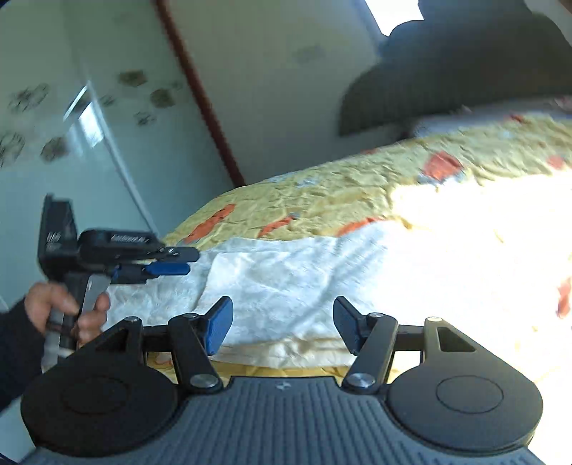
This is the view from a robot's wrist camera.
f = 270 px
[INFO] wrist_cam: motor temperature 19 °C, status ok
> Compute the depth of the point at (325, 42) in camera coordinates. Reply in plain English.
Approximately 118 centimeters.
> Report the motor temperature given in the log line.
19 °C
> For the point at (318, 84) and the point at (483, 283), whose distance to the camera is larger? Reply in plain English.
The point at (318, 84), it's more distant.
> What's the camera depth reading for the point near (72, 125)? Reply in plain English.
Depth: 74 centimeters.
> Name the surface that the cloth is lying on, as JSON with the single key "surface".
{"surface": "bed"}
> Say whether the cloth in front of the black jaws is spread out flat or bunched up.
The cloth is bunched up in loose folds.
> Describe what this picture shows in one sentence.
A pale grey cloth lies on a bed with a yellow patterned sheet, with black gripper jaws in the foreground and a hand holding another gripper-like device at the left.
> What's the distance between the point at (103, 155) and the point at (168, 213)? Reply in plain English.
Best guess: 45 centimeters.
